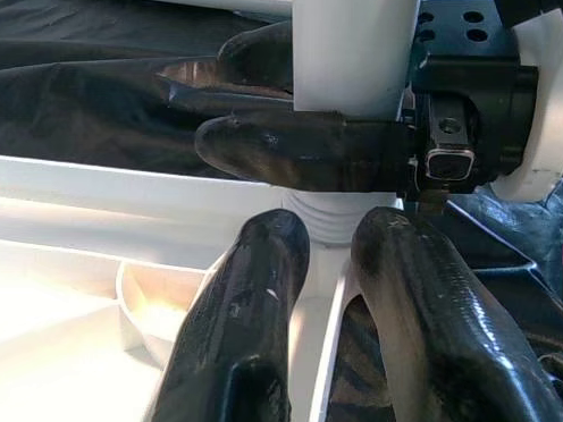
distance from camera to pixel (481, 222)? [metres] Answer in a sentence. The camera is separated from pixel (481, 222) by 0.25 metres.
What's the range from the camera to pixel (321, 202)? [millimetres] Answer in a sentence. In this image, the depth of pixel (321, 202) is roughly 167 millimetres.
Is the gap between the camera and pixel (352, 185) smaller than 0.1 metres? no
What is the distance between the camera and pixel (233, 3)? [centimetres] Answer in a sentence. Measured from the camera, pixel (233, 3) is 41 centimetres away.
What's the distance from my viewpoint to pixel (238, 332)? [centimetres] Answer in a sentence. From the lens, pixel (238, 332) is about 6 centimetres away.
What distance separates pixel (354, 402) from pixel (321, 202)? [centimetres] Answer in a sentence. The vector from pixel (354, 402) to pixel (321, 202) has a length of 8 centimetres.
